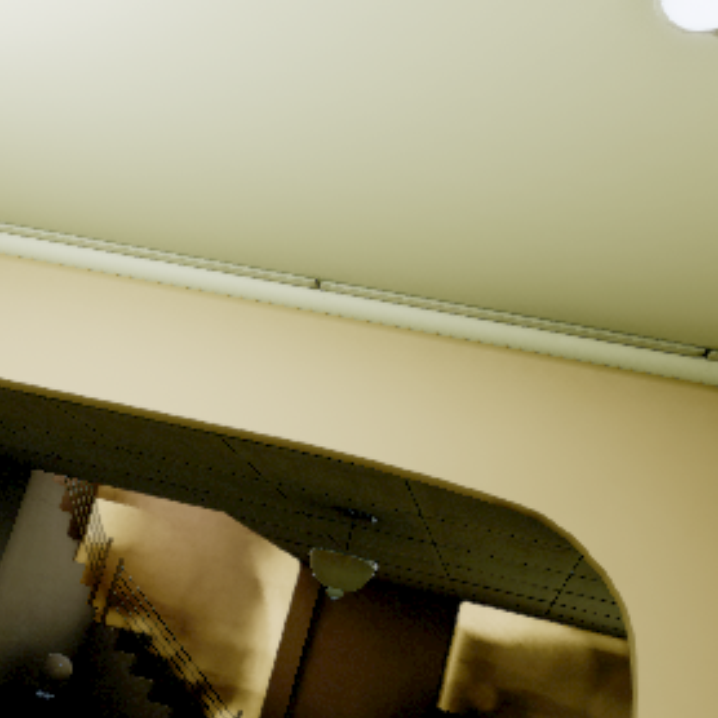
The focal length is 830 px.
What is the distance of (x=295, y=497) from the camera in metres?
5.51

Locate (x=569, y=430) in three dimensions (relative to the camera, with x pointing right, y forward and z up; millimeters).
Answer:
(536, 2064, -192)

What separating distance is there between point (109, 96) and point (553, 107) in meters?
0.87

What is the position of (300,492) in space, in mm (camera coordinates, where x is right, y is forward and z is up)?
(-365, 5266, -888)

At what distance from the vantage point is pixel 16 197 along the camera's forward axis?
2.30 metres

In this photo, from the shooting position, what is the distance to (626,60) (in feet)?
4.17

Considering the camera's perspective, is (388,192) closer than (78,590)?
Yes

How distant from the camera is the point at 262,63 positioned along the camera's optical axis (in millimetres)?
1517

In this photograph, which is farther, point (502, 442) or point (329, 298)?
point (329, 298)

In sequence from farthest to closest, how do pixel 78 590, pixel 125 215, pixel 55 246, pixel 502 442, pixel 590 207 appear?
pixel 78 590, pixel 55 246, pixel 125 215, pixel 502 442, pixel 590 207

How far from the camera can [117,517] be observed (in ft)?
34.8

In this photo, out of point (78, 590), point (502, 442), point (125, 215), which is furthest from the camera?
point (78, 590)

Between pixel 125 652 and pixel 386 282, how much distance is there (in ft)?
27.0

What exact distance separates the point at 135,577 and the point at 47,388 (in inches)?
337

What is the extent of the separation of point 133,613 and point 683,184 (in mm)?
9890

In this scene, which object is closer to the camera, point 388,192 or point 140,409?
point 388,192

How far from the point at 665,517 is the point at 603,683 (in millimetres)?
7945

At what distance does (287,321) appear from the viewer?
231 cm

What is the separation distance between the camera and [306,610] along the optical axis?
31.8 feet

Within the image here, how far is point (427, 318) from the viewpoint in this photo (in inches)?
87.0

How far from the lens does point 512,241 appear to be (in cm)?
181

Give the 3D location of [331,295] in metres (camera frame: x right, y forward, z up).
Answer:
(-0.07, 2.27, 0.15)

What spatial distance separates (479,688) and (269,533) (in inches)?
131
